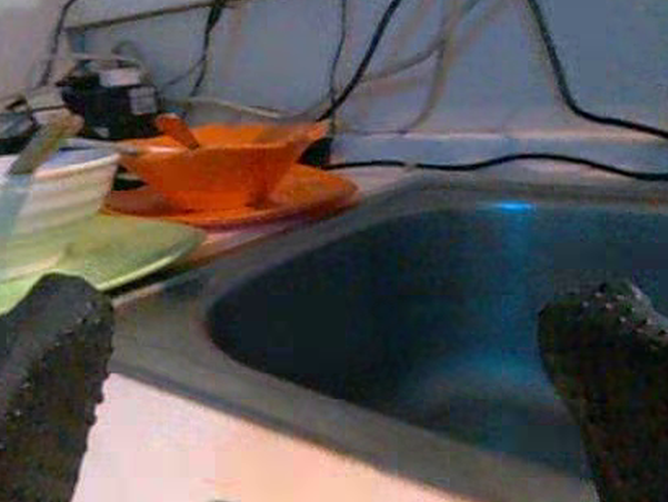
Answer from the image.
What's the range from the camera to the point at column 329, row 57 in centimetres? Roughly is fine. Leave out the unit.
69
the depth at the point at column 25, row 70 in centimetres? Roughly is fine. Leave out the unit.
92
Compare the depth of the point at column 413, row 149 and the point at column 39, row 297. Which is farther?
point at column 413, row 149
